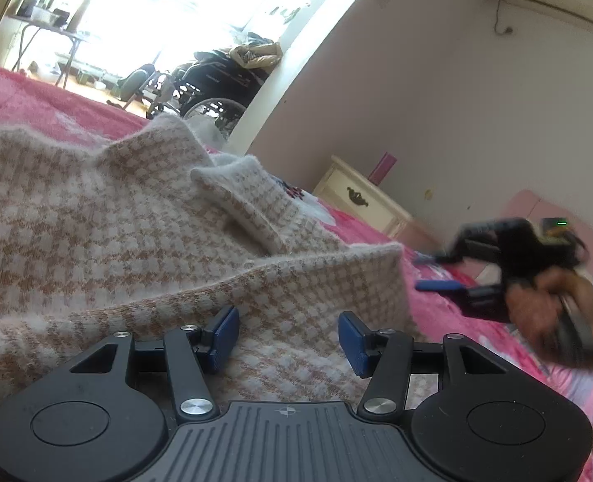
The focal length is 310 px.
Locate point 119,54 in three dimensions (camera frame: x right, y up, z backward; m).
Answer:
(-1.528, 1.629, -1.998)

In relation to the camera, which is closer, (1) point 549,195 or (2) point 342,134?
(1) point 549,195

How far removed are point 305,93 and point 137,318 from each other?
4.809 ft

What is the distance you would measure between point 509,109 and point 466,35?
68.6 cm

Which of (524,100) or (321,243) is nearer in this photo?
(321,243)

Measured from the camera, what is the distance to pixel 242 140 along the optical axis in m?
1.495

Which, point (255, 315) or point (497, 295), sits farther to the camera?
point (497, 295)

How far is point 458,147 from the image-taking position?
4.713 feet

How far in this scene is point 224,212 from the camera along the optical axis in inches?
9.46

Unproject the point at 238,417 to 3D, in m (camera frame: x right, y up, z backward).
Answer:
(-0.013, -0.039, -0.059)

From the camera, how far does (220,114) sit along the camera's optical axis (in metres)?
1.638

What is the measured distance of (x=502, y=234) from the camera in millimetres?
244

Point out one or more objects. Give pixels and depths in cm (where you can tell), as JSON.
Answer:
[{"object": "folding table", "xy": [60, 31]}, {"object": "cream nightstand", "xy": [362, 203], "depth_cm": 131.9}, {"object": "pink headboard", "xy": [536, 212], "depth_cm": 105.1}, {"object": "wheelchair", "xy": [213, 83], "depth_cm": 157.3}]

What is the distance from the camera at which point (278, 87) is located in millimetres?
1402

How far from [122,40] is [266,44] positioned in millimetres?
1528

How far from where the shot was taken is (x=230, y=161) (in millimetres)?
330

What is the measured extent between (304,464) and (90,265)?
0.128 m

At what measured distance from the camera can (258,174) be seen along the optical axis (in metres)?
0.321
